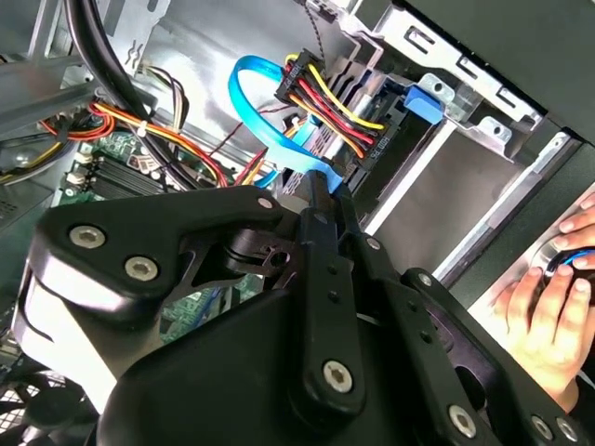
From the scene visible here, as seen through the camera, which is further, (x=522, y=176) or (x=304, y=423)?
(x=522, y=176)

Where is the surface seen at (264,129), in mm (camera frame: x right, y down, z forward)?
(-14, -39, 158)

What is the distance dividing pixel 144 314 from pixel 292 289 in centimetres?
3.6

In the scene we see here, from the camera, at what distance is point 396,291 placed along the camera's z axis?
0.097 metres

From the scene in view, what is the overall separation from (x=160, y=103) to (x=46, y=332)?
0.877ft

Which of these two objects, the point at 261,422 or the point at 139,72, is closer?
the point at 261,422

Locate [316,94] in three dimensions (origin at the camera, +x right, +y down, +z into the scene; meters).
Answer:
(0.009, -0.056, 0.163)

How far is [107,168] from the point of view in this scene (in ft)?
1.009

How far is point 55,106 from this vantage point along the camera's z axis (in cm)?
22.6

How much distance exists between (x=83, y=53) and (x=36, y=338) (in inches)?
6.08

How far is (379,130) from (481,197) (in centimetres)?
8.9

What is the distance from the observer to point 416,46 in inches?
5.49

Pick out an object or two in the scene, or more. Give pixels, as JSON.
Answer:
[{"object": "blue flat cable", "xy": [244, 107]}]

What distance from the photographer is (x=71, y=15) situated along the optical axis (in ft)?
0.533

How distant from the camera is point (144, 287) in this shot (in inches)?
2.62

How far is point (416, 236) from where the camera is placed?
26.5cm

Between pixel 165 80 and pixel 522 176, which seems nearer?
pixel 522 176

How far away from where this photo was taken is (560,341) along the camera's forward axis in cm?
36.5
